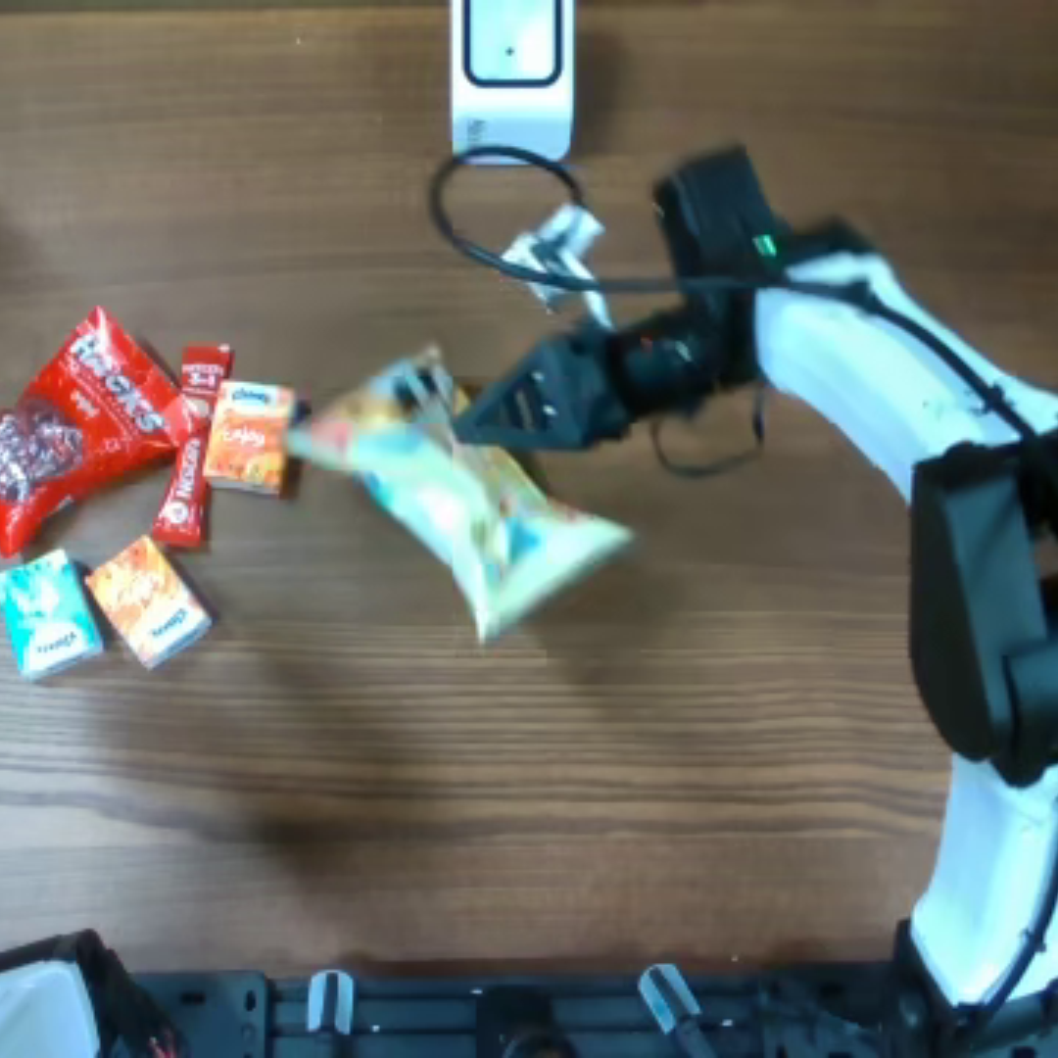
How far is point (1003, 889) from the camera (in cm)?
59.9
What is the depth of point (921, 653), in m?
0.551
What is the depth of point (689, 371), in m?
0.760
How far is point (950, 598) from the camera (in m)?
0.509
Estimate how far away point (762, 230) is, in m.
0.746
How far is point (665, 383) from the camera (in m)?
0.763
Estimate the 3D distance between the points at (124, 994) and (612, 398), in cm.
41.7
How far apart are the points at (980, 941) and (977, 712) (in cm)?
17.8
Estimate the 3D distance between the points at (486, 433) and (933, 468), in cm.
33.2
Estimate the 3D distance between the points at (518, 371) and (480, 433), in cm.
4.3
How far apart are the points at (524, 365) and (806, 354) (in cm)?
19.0
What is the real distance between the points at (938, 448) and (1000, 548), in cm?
4.9
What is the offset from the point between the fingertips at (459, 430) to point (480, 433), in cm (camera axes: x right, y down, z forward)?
1.2, 0.2, -0.7
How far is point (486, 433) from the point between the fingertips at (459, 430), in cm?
1.8
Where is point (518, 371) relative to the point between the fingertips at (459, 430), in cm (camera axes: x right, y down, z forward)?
3.4, -3.3, -1.9
